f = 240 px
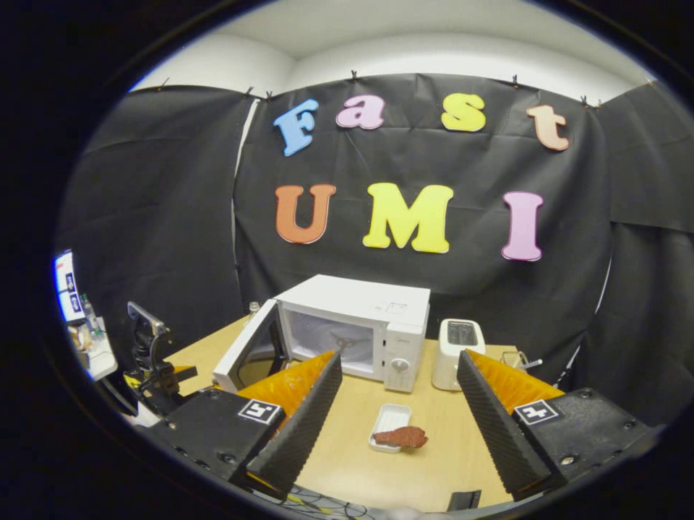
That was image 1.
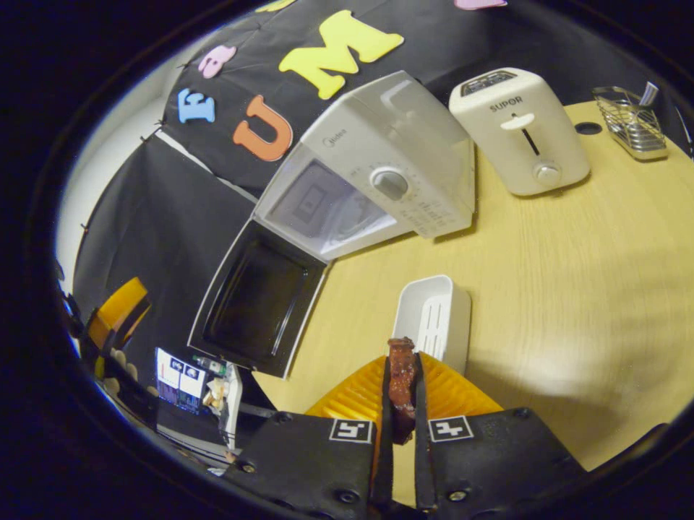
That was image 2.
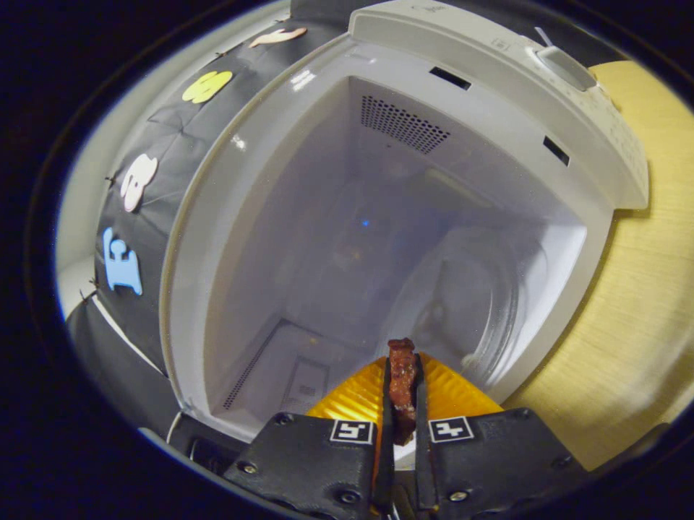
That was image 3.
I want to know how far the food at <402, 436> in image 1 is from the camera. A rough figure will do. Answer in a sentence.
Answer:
The food at <402, 436> in image 1 sits about 0.33 metres away.
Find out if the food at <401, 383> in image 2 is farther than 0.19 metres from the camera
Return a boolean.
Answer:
false
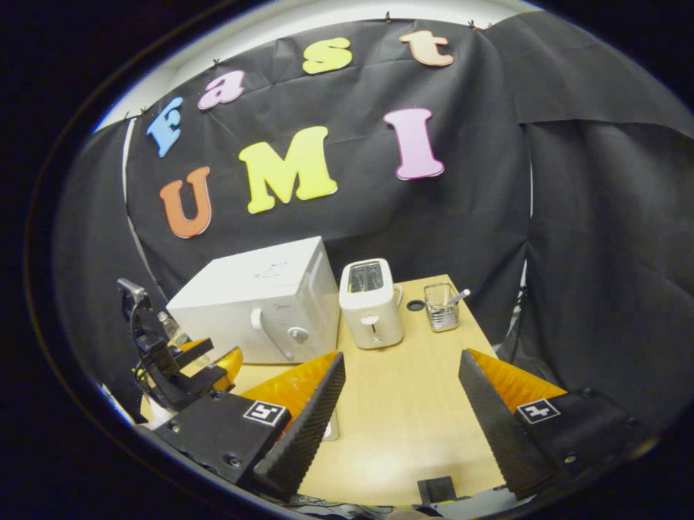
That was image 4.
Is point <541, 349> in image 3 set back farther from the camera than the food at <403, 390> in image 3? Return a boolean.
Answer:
true
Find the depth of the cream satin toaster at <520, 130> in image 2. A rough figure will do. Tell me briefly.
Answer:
Approximately 0.15 metres.
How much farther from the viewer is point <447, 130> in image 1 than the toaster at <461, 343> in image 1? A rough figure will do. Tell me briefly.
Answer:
Close to 0.25 metres.
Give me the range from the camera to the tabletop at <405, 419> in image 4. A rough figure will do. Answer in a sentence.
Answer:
The camera is 0.32 metres from the tabletop at <405, 419> in image 4.
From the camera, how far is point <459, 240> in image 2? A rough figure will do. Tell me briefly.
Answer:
0.30 metres, roughly.
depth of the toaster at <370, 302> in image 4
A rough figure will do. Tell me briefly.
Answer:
0.47 metres or so.
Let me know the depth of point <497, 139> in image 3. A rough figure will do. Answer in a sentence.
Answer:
The depth is 0.09 metres.
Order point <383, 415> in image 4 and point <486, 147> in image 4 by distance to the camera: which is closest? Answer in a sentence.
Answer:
It looks like point <383, 415> in image 4 is nearer.
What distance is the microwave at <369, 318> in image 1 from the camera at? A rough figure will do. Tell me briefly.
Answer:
Somewhere near 0.53 metres.
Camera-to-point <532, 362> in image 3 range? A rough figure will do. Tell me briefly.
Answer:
Roughly 0.11 metres.
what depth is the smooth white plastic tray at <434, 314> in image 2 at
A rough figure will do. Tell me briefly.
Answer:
Somewhere near 0.25 metres.
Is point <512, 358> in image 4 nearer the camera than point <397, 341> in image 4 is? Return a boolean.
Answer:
false
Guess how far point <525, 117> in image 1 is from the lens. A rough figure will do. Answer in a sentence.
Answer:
It's roughly 0.58 metres from the lens.
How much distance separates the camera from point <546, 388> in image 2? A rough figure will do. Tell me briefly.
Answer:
Looks like 0.11 metres.
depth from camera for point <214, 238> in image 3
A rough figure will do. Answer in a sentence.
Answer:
The depth is 0.09 metres.
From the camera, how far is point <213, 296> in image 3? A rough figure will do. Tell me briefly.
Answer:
Looks like 0.10 metres.
